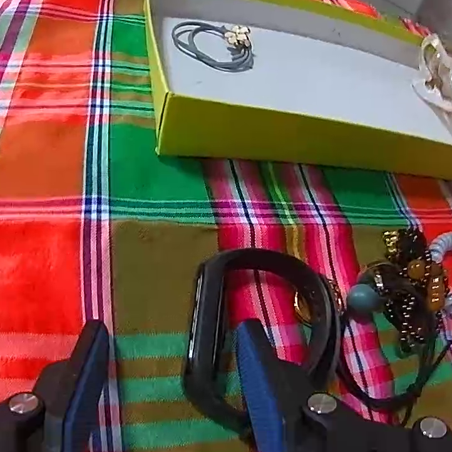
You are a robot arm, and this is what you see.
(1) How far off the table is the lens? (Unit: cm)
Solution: 12.6 centimetres
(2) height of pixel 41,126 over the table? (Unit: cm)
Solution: 0.0 centimetres
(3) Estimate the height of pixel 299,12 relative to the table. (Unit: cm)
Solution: 1.8 centimetres
